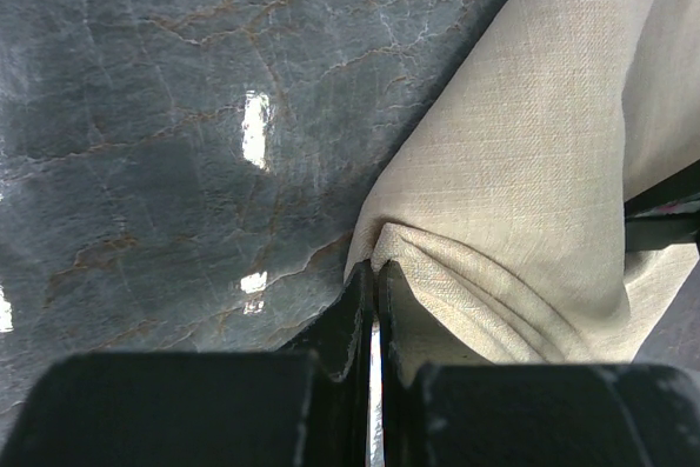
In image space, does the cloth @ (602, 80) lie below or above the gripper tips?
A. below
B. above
B. above
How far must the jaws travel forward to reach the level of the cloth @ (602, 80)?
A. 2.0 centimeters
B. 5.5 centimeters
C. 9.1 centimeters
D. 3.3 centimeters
B. 5.5 centimeters
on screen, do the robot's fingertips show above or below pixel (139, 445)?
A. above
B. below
A. above
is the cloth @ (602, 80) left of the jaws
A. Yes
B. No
B. No
